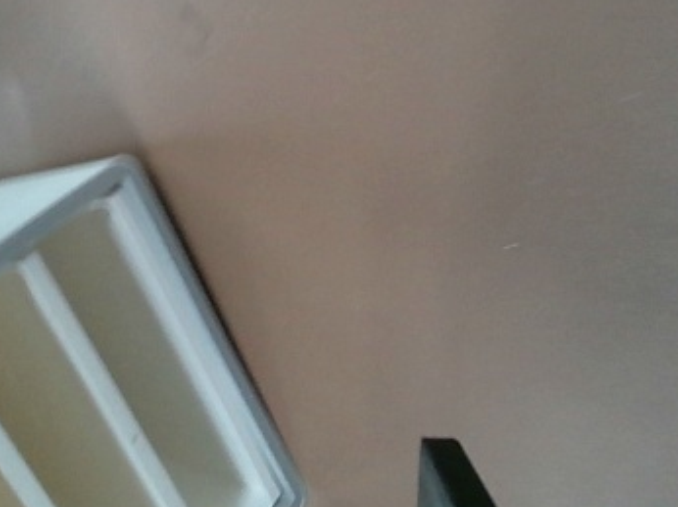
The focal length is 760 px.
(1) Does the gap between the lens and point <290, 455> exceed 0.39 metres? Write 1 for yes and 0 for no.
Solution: 1
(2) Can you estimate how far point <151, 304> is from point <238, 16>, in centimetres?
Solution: 21.2
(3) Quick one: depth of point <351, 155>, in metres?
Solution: 0.355
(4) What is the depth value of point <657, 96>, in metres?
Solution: 0.266
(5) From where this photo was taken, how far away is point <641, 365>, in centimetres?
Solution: 33.1
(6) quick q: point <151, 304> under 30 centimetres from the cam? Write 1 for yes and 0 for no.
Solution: 0
